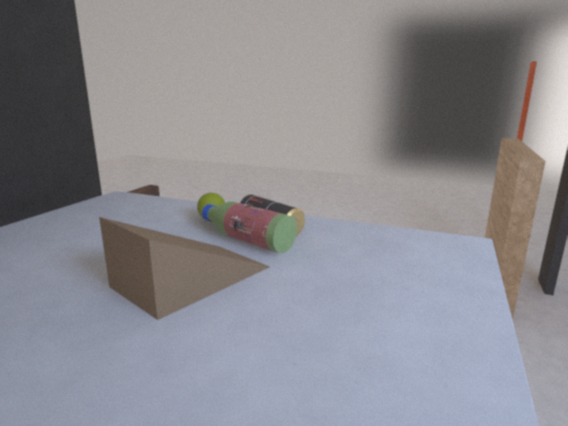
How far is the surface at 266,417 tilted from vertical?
90°
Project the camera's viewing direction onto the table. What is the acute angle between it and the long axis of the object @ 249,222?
52°
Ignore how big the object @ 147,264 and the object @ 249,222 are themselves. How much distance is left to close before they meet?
2.8 cm
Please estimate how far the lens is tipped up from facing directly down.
72°
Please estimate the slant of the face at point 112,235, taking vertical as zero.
0°
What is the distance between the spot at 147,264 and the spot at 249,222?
22.5 cm
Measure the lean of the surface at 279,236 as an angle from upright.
0°
